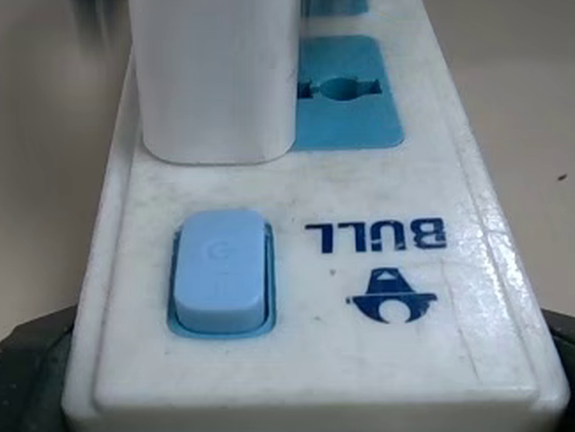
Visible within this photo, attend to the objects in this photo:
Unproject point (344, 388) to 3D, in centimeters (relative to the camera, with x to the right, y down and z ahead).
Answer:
(0.6, 1.9, 7.7)

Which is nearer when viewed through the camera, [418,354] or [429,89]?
[418,354]

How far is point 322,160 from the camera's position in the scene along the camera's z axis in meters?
0.105

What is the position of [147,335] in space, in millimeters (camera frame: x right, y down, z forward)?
(-16, 14, 81)

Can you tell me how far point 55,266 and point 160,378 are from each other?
0.198 feet

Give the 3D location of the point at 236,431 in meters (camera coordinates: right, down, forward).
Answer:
(-0.006, 0.025, 0.078)

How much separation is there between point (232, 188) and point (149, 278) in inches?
0.79

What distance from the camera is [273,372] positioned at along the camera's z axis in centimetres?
7.8

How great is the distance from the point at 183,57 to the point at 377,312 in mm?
41

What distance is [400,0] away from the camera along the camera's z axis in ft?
0.473

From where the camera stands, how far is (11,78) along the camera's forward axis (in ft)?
0.562

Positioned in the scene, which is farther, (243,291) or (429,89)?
(429,89)

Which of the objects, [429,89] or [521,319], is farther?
[429,89]

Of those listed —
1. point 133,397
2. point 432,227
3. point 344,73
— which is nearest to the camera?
point 133,397

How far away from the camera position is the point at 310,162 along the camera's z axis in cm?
10.5

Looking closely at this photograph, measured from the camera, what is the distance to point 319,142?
108 millimetres

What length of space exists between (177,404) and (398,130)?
0.187ft

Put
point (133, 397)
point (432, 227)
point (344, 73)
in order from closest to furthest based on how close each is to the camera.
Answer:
1. point (133, 397)
2. point (432, 227)
3. point (344, 73)

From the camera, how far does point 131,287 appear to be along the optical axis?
86 millimetres

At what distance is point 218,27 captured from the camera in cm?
8.9

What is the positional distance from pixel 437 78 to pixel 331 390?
0.217 feet

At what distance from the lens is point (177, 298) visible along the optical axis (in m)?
0.081

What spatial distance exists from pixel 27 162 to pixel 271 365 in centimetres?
9.4
